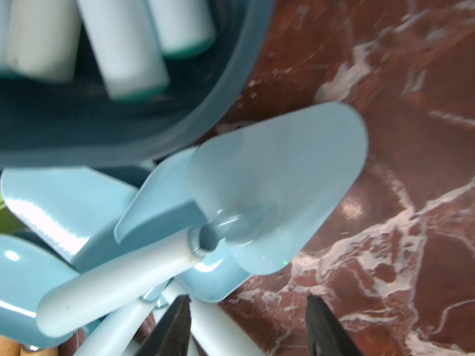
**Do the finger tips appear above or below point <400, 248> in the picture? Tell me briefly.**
The finger tips appear below point <400, 248> in the picture.

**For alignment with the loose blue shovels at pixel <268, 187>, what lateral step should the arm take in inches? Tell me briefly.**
About 0.3 in to the right, I think.

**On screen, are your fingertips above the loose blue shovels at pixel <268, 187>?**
No.

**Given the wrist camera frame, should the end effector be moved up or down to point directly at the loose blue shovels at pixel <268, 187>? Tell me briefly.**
Head up to aim at the loose blue shovels at pixel <268, 187>.

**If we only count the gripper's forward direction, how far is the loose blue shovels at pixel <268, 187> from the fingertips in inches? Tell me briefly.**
Approximately 1.4 in.

